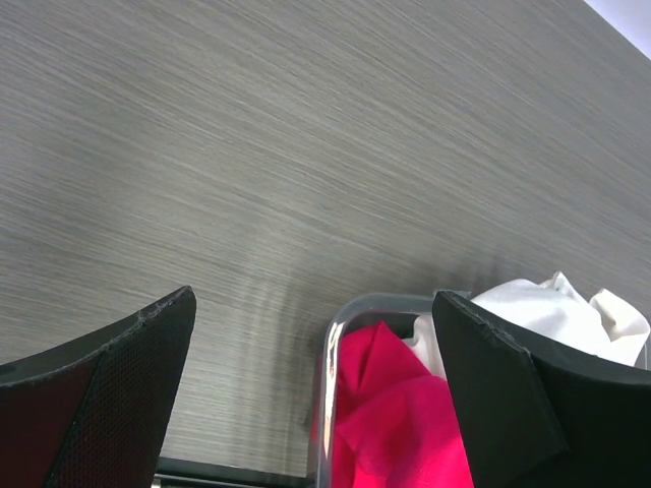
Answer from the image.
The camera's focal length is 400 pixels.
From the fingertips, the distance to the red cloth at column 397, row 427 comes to 7.2 inches.
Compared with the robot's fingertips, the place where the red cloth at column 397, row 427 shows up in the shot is lower.
